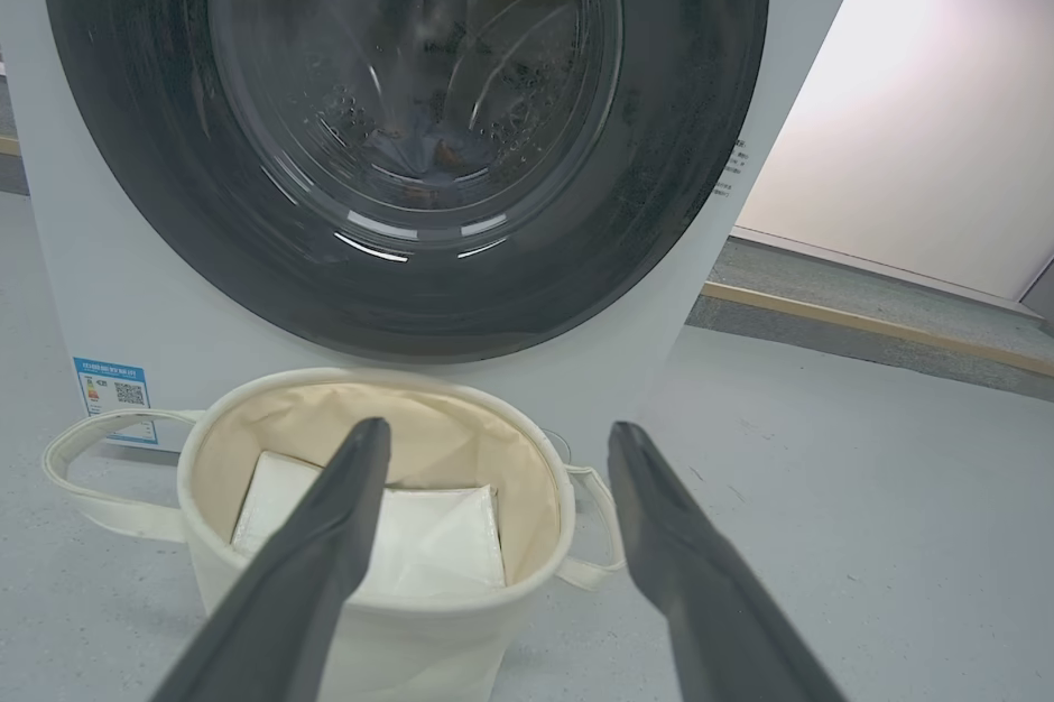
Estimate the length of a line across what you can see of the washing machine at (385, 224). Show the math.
Physical span ~ 60.1 cm
Edges: (37, 224), (731, 224)
Span in pixels = 731 - 37 = 694 px
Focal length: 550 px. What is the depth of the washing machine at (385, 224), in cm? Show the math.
Distance from the camera = focal length * physical span / span in pixels = 550 * 60.1 / 694 = 47.6 cm
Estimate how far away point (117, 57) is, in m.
0.358
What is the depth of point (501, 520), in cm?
56.7
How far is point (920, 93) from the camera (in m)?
1.384
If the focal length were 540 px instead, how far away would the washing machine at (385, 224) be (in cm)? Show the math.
Distance from the camera = focal length * physical span / span in pixels = 540 * 60.1 / 694 = 46.8 cm
